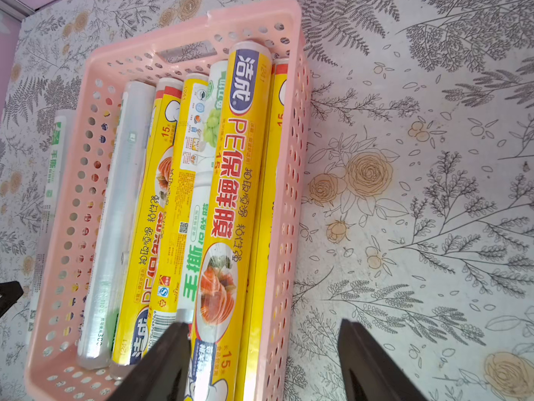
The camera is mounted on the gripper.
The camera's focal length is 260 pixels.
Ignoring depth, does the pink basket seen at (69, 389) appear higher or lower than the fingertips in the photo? lower
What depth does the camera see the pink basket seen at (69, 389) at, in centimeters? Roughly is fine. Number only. 25
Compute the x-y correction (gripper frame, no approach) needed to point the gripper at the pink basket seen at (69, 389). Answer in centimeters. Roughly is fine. 19 to the left; 18 down
